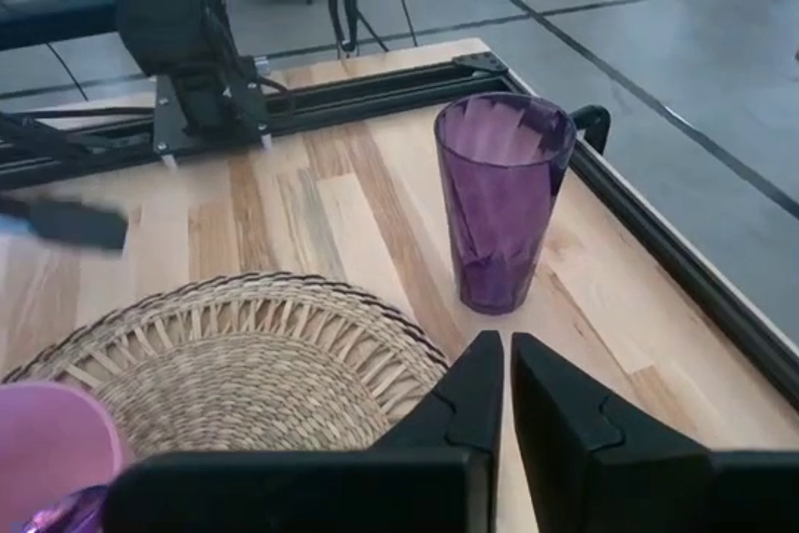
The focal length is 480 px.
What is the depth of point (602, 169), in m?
0.506
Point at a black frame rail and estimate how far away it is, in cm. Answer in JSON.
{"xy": [369, 96], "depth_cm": 61.3}
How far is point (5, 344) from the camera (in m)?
0.369
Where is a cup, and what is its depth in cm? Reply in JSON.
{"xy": [505, 133], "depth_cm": 33.6}
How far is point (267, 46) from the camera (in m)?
2.755
